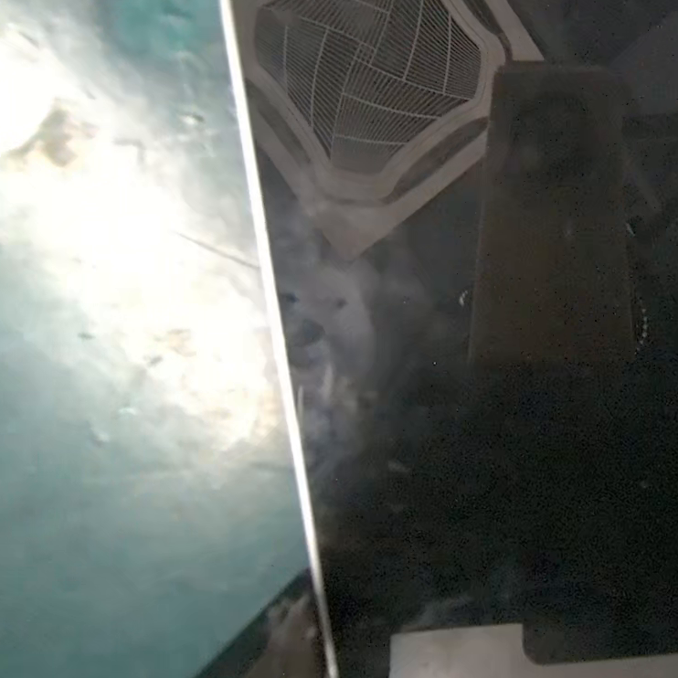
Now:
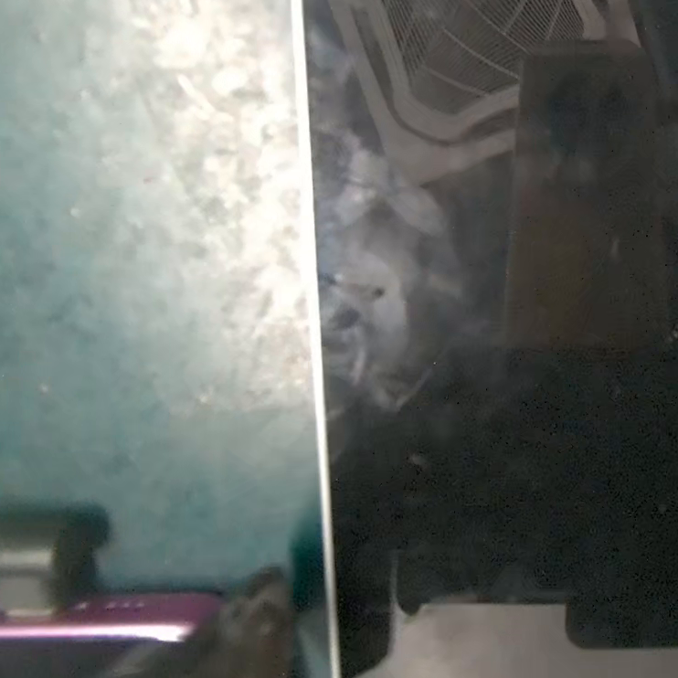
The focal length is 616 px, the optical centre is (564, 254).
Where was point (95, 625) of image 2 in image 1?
out of view
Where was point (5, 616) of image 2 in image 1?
out of view
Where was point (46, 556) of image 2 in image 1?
out of view
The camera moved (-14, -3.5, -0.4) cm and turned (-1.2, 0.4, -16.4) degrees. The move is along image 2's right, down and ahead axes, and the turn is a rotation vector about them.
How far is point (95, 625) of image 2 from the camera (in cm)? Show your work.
In image 1: out of view, so can't triangulate
Depth by eye: about 9.8 cm
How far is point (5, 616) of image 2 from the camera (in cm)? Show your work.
In image 1: out of view, so can't triangulate
Depth by eye: about 10.1 cm
